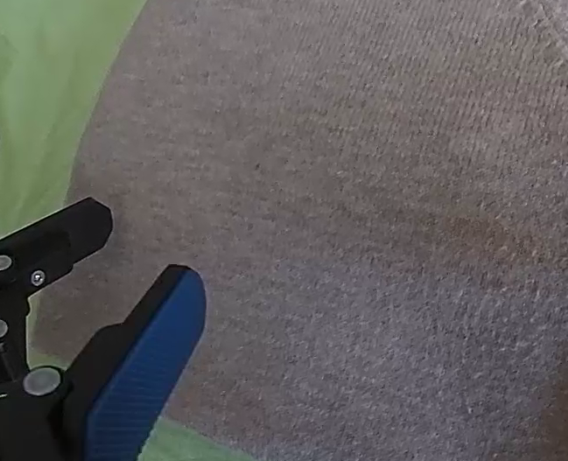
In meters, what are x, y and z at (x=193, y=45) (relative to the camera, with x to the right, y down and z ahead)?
(-0.035, -0.066, 0.190)

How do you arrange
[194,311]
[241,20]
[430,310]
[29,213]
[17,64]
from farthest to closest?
[17,64], [29,213], [241,20], [430,310], [194,311]

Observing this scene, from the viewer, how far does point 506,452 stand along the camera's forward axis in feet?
0.425

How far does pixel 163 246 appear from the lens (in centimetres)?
17.8

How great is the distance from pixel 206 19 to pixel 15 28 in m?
0.311

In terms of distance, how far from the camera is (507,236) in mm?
137

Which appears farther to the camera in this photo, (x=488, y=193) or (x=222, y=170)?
(x=222, y=170)

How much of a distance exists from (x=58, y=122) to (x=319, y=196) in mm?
224

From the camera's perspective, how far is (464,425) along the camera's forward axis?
13.6 centimetres

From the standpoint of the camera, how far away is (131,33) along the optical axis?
8.22 inches

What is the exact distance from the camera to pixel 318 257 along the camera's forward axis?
0.157m

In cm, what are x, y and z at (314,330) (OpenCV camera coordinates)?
(0.8, 2.9, 15.5)

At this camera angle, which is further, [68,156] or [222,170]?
[68,156]

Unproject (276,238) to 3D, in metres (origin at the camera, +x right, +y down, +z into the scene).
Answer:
(-0.002, 0.002, 0.163)

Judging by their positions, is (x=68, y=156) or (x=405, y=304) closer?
(x=405, y=304)

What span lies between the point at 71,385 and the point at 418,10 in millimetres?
148

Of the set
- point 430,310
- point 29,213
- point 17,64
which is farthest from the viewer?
point 17,64

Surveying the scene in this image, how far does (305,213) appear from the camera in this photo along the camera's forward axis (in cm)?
16.0

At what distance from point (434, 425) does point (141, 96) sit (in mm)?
150

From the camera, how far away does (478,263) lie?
139 mm

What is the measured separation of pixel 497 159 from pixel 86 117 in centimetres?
24.3

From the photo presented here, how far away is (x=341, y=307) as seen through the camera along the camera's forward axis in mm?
153

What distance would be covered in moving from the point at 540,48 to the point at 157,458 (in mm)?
195
